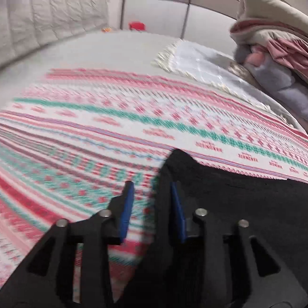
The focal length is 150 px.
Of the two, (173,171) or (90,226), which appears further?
(173,171)

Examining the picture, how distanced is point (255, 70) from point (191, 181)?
45.8 cm

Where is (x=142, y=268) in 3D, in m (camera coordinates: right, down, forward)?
(-0.009, 0.095, 0.093)

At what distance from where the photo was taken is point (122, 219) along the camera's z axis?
0.263ft

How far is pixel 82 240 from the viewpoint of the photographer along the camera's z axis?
63 millimetres

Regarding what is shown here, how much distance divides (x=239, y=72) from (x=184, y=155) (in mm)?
432

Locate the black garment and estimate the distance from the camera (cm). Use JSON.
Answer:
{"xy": [253, 213], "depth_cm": 13.4}

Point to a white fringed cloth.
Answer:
[196, 61]

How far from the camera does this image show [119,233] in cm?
6.9

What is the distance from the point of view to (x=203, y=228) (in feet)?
0.230

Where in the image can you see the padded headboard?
(40, 26)

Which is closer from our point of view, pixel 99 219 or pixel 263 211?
pixel 99 219

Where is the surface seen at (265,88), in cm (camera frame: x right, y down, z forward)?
(38.6, -22.4, 35.6)

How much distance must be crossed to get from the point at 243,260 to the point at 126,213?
7.7cm

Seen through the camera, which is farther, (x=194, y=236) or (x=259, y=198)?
(x=259, y=198)

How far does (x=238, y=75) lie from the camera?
382 millimetres

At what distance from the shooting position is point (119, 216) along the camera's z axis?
0.263ft

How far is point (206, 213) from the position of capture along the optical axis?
0.081m

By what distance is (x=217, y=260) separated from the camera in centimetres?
4.8

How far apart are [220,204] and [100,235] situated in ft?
0.413
